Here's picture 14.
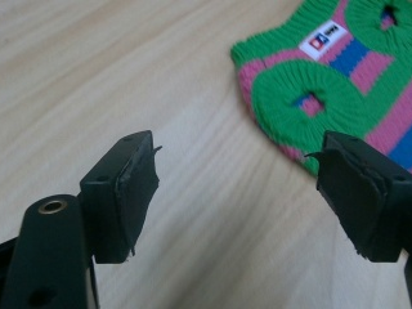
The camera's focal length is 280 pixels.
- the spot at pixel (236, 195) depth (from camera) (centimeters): 14
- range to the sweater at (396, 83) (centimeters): 17
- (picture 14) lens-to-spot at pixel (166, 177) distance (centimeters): 14
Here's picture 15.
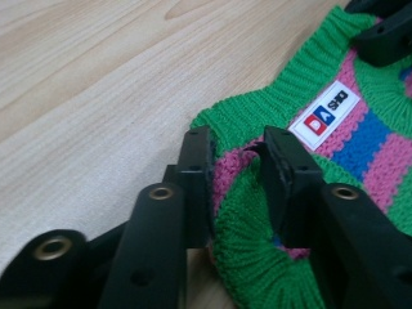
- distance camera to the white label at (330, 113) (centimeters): 11
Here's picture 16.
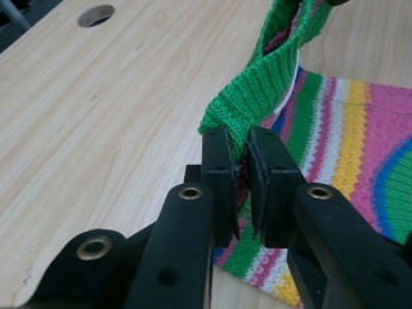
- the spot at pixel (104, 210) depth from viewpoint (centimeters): 20
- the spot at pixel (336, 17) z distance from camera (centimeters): 26
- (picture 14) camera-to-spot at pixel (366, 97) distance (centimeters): 16
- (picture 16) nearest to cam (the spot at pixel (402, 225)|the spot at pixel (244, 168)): spot at pixel (244, 168)
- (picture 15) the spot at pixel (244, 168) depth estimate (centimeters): 10
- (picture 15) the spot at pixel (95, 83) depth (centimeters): 13
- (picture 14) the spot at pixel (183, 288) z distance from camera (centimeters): 12
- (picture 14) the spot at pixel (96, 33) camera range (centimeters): 18
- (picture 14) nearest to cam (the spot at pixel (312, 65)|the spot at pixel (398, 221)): spot at pixel (398, 221)
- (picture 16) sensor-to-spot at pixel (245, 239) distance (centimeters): 16
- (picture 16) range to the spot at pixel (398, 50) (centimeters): 22
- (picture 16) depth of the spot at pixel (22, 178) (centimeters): 23
